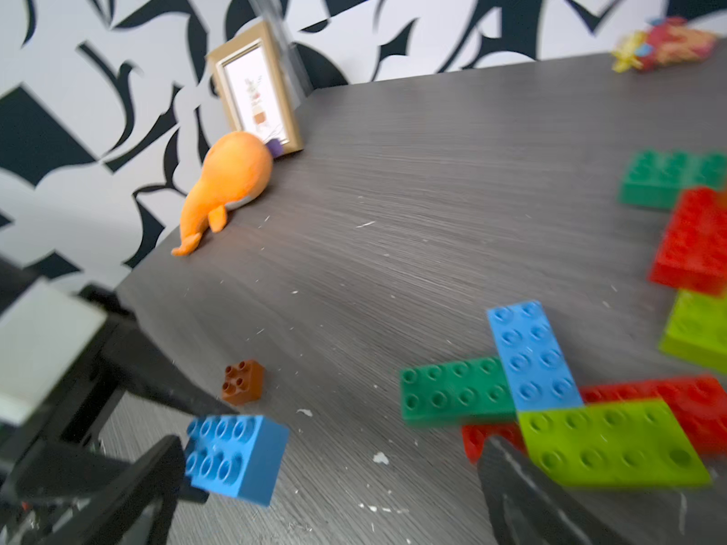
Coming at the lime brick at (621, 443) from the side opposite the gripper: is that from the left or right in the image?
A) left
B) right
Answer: B
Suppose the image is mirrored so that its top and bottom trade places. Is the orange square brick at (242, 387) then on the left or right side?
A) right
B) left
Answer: B
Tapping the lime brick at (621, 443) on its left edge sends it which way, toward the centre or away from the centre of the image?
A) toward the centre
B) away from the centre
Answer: B
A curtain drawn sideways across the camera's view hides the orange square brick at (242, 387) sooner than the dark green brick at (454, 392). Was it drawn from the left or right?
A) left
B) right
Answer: A
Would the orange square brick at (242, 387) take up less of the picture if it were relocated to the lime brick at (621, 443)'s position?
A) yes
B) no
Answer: B
